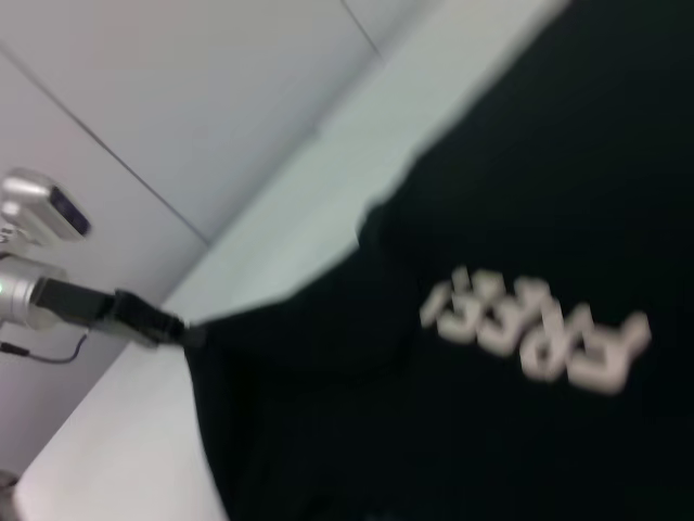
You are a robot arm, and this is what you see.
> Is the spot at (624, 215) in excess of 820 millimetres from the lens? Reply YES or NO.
NO
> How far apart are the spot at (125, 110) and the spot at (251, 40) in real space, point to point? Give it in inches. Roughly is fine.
roughly 8 inches
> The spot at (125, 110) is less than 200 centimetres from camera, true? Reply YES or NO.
YES
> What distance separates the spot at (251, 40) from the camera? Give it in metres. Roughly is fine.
roughly 0.93 metres
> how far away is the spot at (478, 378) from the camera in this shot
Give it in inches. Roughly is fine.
roughly 17 inches
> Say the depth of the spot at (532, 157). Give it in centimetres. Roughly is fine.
roughly 56 centimetres
